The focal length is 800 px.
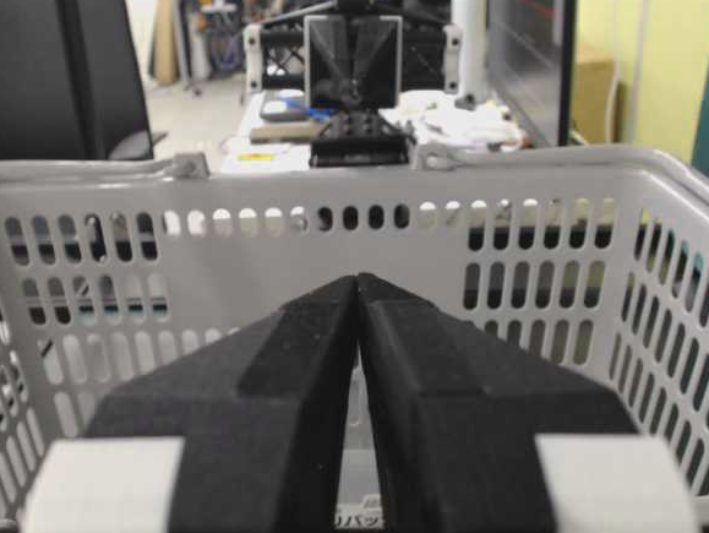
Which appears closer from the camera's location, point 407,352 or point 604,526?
point 604,526

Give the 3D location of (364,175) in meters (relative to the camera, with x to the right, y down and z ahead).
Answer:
(0.005, -0.048, 0.420)

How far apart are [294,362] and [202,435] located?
0.02 meters

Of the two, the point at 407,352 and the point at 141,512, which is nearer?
the point at 141,512

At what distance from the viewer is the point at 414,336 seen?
11.0 cm

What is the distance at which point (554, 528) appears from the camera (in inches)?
2.95

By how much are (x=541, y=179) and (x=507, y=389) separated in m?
0.35

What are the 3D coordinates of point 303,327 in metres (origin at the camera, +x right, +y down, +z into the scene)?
(-0.007, 0.009, 0.114)

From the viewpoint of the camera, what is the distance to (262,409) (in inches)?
3.21

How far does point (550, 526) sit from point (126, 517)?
0.128ft

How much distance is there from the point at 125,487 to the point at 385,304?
6.1 cm

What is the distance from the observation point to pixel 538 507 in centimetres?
7.7

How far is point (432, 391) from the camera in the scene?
0.287 ft

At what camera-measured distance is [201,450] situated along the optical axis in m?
0.08

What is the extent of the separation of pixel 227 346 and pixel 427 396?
30 millimetres

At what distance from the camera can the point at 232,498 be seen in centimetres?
7.7

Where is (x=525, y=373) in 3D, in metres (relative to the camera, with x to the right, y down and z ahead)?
(0.020, 0.012, 0.093)

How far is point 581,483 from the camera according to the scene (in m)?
0.08

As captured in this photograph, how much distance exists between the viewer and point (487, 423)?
0.08 metres
